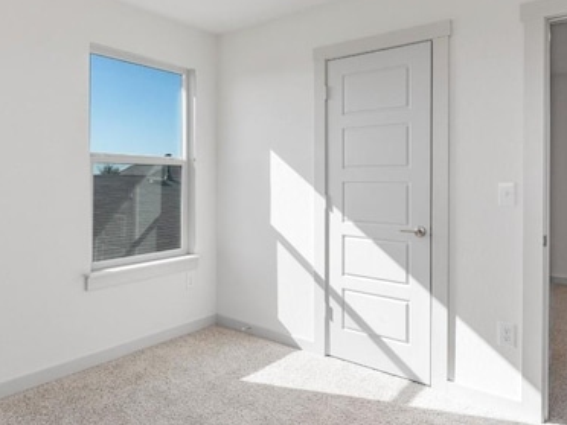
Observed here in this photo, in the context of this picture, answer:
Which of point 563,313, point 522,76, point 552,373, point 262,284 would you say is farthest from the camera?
point 563,313

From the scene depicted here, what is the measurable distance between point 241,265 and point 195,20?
2.03 meters

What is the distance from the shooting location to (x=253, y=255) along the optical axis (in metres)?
3.88

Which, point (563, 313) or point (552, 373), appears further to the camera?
point (563, 313)

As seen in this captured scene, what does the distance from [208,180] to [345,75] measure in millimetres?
1495

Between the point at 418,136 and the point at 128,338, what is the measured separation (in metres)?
2.48

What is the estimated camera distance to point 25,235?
110 inches

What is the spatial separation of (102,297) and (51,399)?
2.39 ft

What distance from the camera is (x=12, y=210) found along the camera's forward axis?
8.96 feet

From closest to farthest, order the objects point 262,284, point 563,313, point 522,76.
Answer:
point 522,76 → point 262,284 → point 563,313

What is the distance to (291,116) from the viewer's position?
3.56 metres

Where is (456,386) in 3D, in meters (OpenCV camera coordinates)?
(1.02, 1.02, 2.88)

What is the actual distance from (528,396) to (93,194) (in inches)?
115

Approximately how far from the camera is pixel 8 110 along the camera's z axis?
2672 mm

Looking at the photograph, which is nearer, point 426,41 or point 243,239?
point 426,41

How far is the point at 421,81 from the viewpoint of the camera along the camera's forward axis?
2901 mm

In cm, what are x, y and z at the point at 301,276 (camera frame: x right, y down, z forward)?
(13, 48, 360)

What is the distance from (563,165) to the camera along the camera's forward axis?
19.1 ft

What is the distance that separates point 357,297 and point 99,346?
71.5 inches

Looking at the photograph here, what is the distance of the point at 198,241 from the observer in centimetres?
398

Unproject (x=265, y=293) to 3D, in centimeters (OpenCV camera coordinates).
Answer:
(-15, 65, 383)

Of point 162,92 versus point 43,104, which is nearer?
point 43,104

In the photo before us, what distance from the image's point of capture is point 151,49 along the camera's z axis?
136 inches
